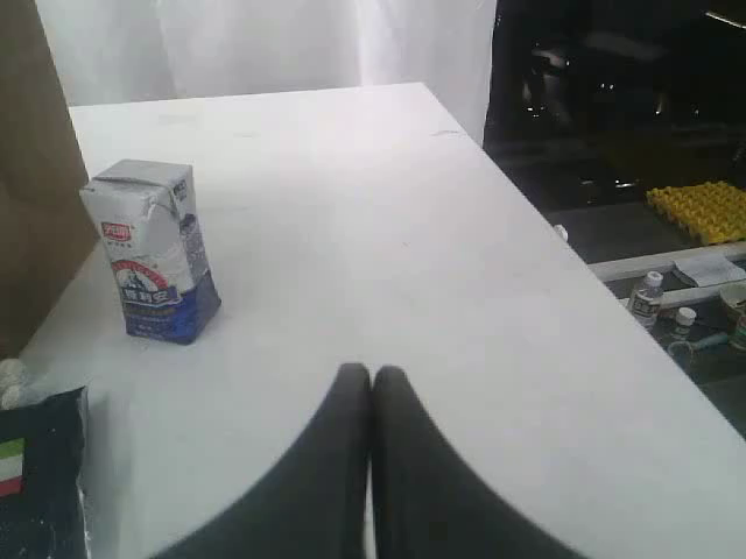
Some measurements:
What is the distance between the camera and the nearby small white-blue carton?
=> 0.315 meters
Report the longest visible dimension of the nearby small white-blue carton.
=> 0.110 meters
